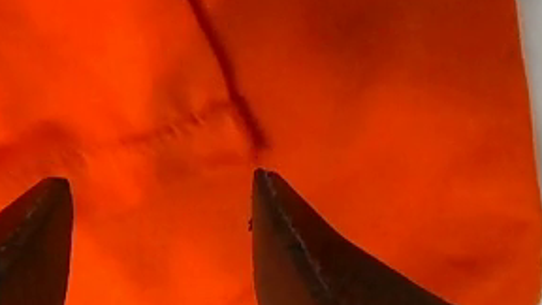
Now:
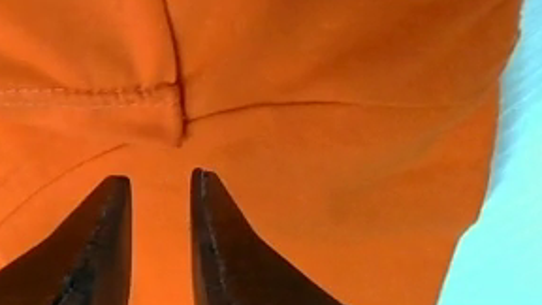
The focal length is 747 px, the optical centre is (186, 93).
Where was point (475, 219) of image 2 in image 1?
out of view
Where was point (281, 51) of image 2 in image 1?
hidden
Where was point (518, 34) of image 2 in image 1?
out of view
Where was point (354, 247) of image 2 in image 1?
out of view
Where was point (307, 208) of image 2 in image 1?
out of view
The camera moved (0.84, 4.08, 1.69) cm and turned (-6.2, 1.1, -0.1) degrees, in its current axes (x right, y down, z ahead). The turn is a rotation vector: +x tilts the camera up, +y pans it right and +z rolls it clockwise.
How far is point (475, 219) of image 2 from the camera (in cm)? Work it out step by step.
In image 1: out of view, so can't triangulate
Depth ≈ 19.7 cm
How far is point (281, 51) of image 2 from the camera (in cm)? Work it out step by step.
In image 1: hidden, so can't triangulate
Depth ≈ 18.6 cm
